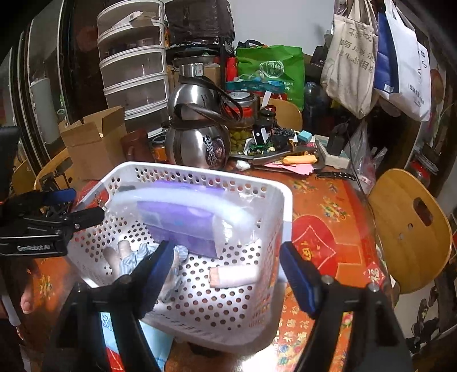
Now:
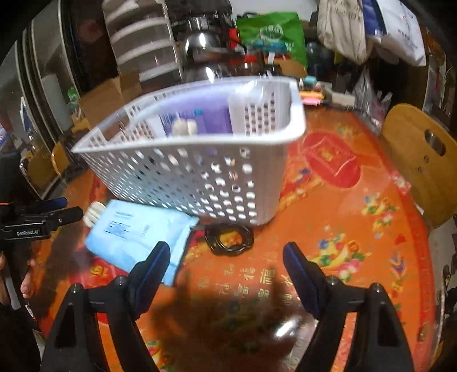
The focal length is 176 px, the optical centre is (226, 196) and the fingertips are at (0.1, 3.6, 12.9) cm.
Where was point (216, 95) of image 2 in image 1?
[200, 210]
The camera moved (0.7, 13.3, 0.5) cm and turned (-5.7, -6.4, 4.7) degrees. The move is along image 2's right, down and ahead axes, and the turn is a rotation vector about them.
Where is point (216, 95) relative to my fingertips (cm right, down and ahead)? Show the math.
In image 1: (200, 210)
Lens distortion: too large to triangulate
Estimated depth: about 20.7 cm
Right of the camera: about -1.3 cm
Down from the camera: about -13.5 cm
From the fingertips = (right, down, depth) - fingertips = (-1.3, -13.5, 20.7) - (0.1, 3.6, 12.9) = (-1.4, -17.1, 7.8) cm
Between the fingers? no
